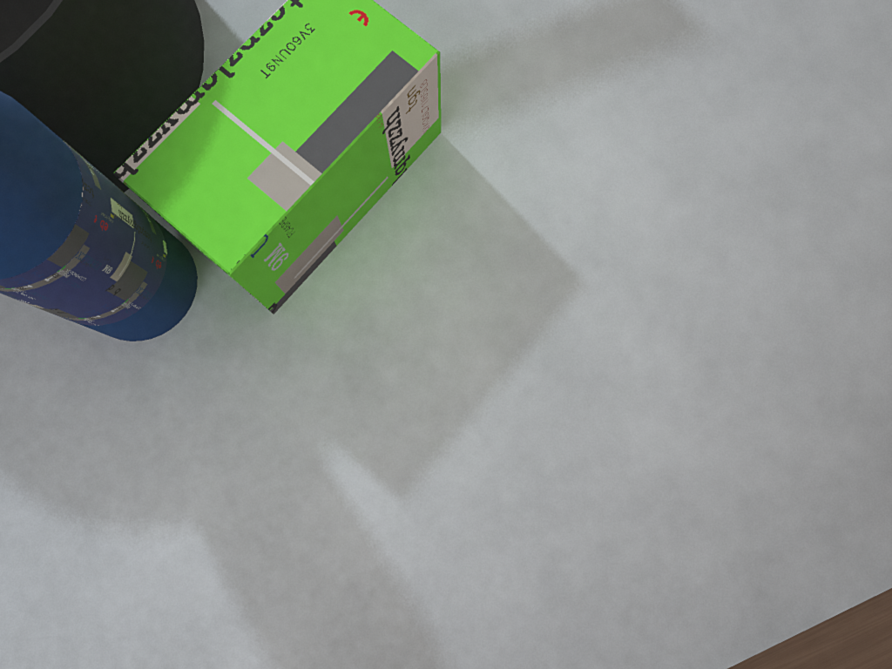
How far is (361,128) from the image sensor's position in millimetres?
292

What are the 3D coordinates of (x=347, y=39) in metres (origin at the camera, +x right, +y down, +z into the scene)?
(-0.043, -0.127, 0.300)

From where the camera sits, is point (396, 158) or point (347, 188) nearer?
point (347, 188)

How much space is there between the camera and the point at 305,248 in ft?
1.072

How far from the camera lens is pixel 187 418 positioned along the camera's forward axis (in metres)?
0.343

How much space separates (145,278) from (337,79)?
0.119 m

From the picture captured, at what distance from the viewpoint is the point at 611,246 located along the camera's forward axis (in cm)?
36.0

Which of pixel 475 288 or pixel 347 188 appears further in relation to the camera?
pixel 475 288

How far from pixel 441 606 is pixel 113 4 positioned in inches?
11.67

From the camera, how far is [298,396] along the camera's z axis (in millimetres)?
345

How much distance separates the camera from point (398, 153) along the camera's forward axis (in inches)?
13.44

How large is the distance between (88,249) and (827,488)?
13.48 inches

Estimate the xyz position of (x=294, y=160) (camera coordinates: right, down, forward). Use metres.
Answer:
(-0.063, -0.072, 0.289)

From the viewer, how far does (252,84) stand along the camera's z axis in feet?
0.971

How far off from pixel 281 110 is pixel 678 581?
0.279m

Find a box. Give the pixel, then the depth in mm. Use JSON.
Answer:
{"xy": [293, 141], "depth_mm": 291}

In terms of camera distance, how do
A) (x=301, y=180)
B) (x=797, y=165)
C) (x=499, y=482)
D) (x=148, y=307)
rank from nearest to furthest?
(x=301, y=180)
(x=148, y=307)
(x=499, y=482)
(x=797, y=165)

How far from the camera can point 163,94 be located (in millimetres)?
341
